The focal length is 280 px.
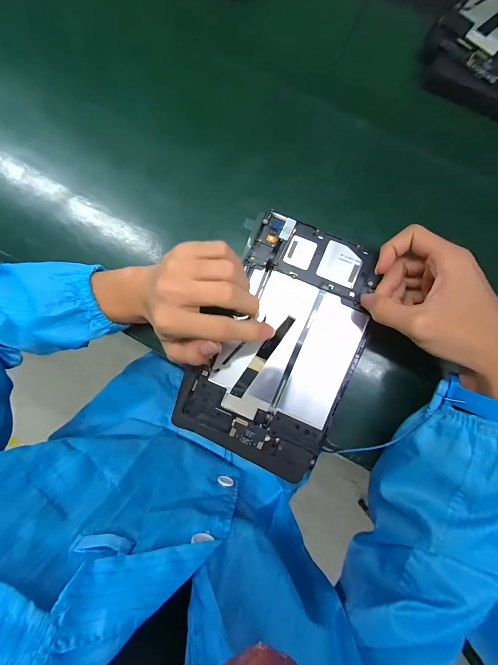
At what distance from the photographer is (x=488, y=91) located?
31.1 cm

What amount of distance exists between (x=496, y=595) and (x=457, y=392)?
0.163 metres

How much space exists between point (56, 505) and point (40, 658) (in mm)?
96

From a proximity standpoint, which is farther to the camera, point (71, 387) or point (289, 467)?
point (71, 387)

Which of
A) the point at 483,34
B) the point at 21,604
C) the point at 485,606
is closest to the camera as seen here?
the point at 21,604

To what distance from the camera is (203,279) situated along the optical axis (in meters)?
0.213

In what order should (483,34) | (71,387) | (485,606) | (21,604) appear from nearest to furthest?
(21,604) < (485,606) < (483,34) < (71,387)

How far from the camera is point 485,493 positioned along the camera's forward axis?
234 mm

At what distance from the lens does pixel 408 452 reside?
10.39 inches

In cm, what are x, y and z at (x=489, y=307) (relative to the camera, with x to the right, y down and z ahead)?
(19.1, -2.0, 22.5)

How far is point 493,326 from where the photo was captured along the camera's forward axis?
0.218m

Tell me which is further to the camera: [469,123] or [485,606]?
[469,123]

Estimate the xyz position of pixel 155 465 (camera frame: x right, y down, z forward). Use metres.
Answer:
(-0.101, 0.142, 0.304)

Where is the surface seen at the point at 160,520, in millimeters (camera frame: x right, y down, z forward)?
(-77, 163, 246)

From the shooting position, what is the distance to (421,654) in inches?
9.19

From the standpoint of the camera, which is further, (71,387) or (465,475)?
(71,387)

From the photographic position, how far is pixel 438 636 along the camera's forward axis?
0.234 meters

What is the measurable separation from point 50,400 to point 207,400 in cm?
107.8

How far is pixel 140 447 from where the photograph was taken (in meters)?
0.303

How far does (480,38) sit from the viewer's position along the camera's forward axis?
312 mm

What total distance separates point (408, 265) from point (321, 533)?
1013 millimetres

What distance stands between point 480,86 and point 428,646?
547 millimetres

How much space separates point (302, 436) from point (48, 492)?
0.729 ft
